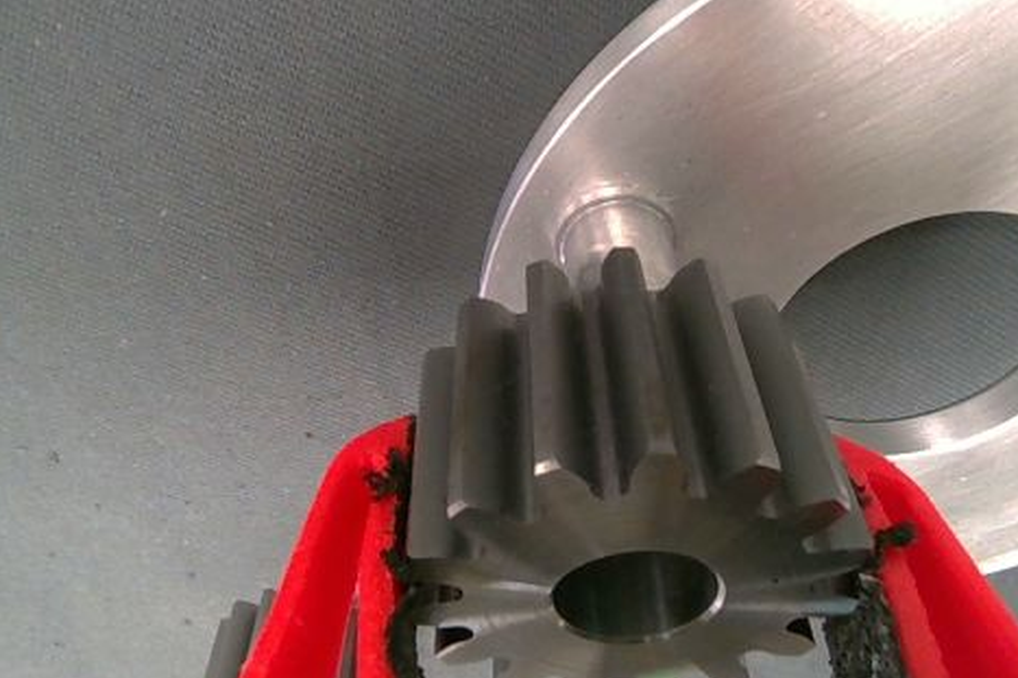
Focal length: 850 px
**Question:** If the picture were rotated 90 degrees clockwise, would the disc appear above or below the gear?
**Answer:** below

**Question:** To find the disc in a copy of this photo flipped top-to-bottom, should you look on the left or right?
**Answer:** right

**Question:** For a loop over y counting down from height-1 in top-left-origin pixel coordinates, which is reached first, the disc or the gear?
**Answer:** the gear

